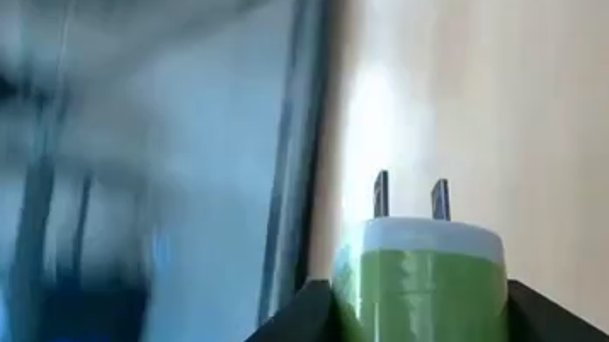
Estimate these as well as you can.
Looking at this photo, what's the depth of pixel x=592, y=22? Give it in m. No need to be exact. 0.31 meters
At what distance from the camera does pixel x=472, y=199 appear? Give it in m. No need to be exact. 0.36 meters
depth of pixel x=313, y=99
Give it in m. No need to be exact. 0.52 meters
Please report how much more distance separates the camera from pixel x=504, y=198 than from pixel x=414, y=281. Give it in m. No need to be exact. 0.25 meters
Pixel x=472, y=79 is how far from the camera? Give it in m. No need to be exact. 0.38 meters
